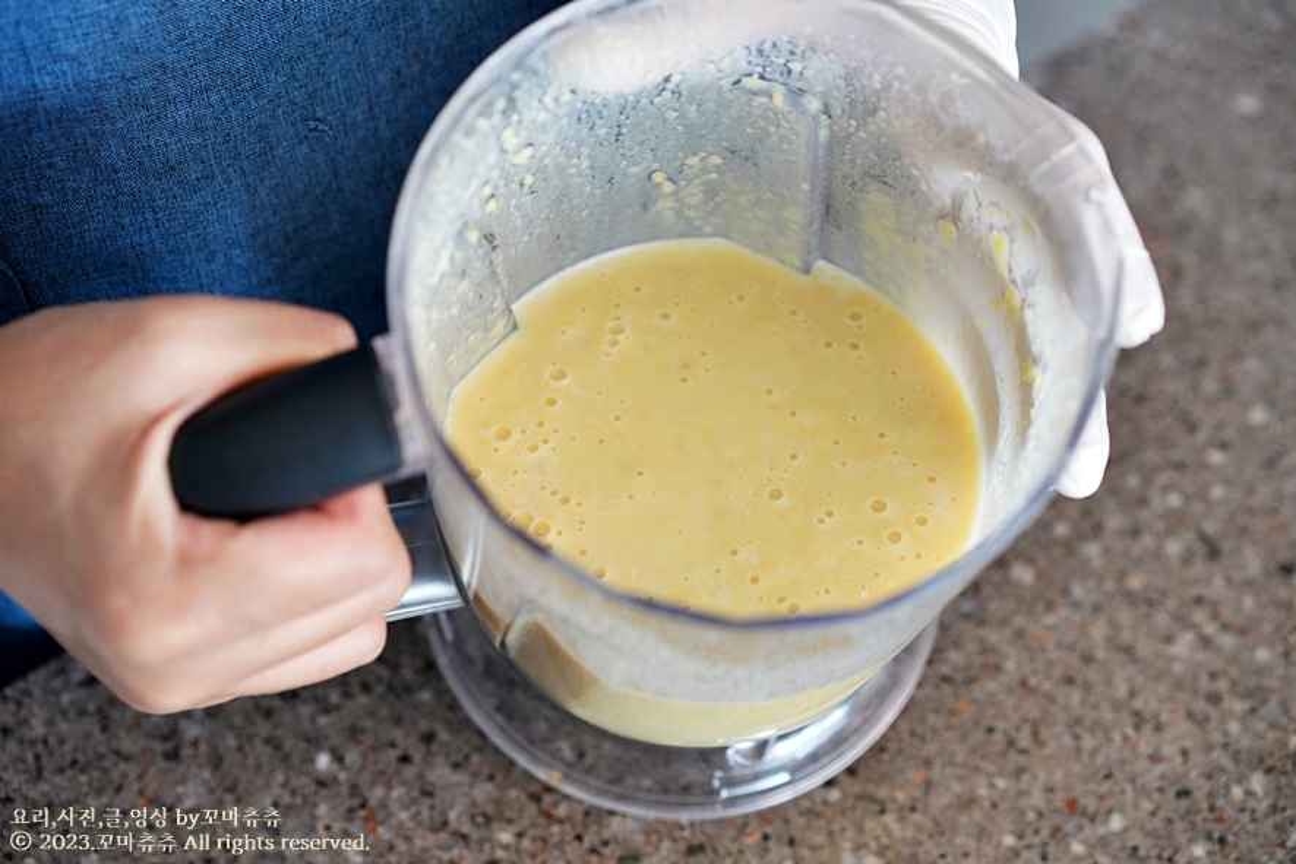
Q: Quick check: width of the black blender handle?
A: About 2.7 cm.
Q: Give the depth of the blender base relative to the camera.
A: About 48.3 cm.
